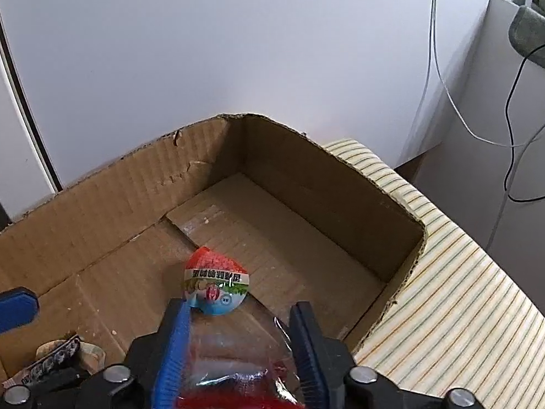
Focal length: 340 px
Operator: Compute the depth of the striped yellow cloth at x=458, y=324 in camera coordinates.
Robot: Roughly 19.5 cm from the viewpoint.
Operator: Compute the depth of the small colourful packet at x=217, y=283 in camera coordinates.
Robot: Roughly 19.4 cm from the viewpoint.
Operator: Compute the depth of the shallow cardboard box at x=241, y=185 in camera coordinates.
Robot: Roughly 27.2 cm from the viewpoint.
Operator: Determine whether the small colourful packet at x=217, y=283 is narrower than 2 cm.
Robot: Nope
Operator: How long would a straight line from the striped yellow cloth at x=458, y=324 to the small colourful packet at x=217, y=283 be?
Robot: The distance is about 17.3 cm.
